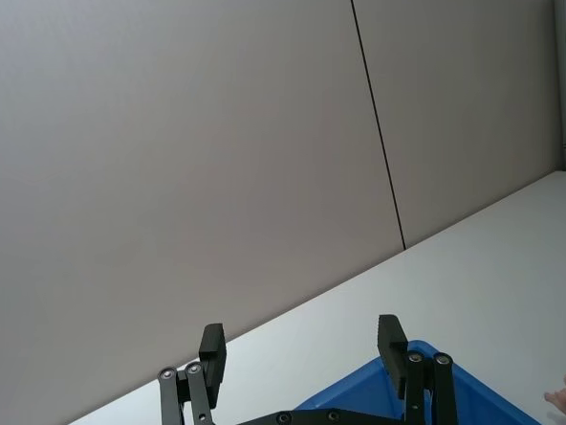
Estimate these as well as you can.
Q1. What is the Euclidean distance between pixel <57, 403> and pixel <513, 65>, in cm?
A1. Around 94.4cm

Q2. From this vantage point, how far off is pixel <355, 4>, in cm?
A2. Around 56.9cm

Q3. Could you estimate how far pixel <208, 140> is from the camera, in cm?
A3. Around 52.6cm

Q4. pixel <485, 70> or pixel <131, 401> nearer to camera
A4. Pixel <131, 401>

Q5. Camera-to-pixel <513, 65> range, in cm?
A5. Around 70.9cm

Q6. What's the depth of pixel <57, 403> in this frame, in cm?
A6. Around 51.3cm

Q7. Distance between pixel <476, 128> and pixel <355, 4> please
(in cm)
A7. Around 33.2cm

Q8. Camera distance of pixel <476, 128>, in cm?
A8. Around 70.8cm

